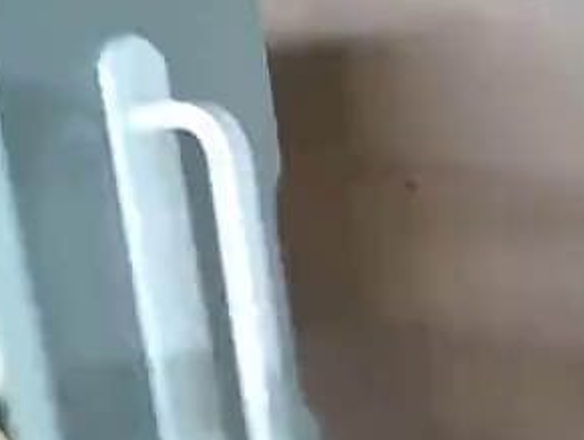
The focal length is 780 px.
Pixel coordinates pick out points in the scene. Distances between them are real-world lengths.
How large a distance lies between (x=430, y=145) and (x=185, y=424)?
0.269 metres

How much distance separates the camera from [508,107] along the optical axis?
433 millimetres

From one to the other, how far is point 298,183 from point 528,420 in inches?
8.19

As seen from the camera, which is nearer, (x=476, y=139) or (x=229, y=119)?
(x=229, y=119)

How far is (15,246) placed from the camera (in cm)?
20.2

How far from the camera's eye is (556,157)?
1.397 ft

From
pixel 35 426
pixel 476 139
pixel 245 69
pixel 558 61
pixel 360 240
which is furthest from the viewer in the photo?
pixel 360 240

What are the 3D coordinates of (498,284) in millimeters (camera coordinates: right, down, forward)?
(124, 39, 454)

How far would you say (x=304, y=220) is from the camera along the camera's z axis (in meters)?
0.508

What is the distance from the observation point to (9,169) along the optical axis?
20.1cm

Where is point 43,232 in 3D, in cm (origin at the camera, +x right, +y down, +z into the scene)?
(-6.3, 0.3, 20.8)

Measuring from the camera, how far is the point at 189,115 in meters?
0.229

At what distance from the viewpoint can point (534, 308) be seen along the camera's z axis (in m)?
0.446

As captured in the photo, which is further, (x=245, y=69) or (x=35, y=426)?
(x=245, y=69)

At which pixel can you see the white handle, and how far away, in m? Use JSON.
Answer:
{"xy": [257, 352], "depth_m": 0.231}

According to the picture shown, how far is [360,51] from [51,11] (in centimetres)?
27.6

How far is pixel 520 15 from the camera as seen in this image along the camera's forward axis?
1.384 ft

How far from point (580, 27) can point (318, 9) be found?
0.514 ft
